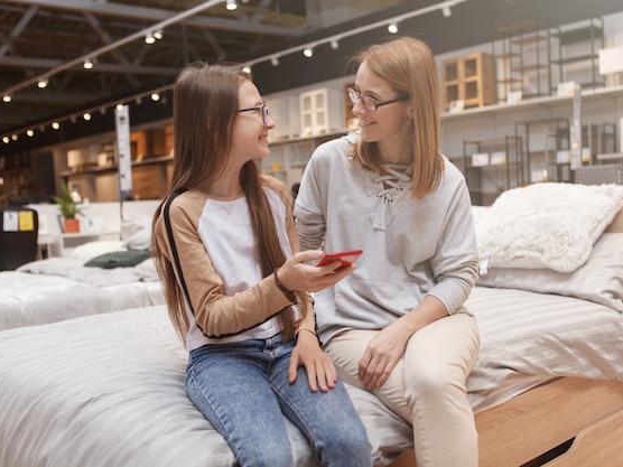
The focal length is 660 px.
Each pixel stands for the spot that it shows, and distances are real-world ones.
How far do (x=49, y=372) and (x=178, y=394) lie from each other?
1.41ft

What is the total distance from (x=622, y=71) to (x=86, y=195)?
1158 centimetres

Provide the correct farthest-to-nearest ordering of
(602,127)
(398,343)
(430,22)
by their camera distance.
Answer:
(430,22) > (602,127) > (398,343)

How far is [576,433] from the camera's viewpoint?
1907 mm

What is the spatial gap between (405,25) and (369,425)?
6.68 m

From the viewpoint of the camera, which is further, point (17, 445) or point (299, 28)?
point (299, 28)

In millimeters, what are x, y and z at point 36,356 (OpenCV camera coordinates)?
(-753, 338, 1816)

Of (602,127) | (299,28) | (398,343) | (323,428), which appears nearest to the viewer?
(323,428)

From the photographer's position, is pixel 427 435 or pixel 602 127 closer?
pixel 427 435

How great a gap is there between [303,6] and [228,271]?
8165mm

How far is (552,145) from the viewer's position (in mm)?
5991

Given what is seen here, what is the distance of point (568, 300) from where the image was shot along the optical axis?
217 centimetres

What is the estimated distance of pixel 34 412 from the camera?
61.5 inches

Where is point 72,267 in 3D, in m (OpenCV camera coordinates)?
(-1.47, 0.21, 4.07)

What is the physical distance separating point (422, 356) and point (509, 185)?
203 inches

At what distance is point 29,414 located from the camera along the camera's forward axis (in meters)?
1.57

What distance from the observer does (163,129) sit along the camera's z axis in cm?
1205

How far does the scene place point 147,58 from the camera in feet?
37.5

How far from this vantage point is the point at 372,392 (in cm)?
149

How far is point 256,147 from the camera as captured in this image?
5.00 ft

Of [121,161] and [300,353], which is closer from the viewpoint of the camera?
[300,353]

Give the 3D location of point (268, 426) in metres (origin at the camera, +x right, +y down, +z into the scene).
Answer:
(-0.08, 0.35, 1.19)

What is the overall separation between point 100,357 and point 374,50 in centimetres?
108
